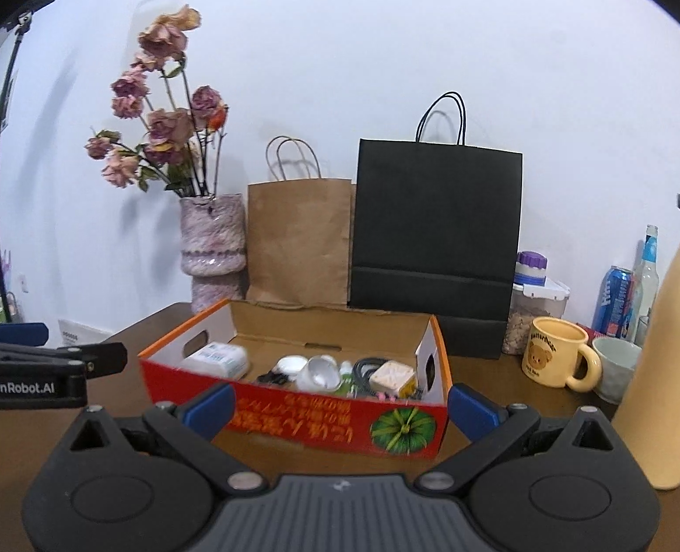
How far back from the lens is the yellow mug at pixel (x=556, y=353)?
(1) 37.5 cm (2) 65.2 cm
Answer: 1
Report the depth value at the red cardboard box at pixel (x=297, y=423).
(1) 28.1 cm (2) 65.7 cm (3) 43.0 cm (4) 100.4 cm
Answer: 1
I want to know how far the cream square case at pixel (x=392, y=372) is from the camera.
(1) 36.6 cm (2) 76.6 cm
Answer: 1
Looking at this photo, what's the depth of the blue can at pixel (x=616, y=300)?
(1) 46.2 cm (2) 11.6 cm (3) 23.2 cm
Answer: 1
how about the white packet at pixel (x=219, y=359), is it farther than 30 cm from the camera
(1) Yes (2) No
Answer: 1
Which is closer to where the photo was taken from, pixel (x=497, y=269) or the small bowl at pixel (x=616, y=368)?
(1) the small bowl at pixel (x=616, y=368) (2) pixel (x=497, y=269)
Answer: 1
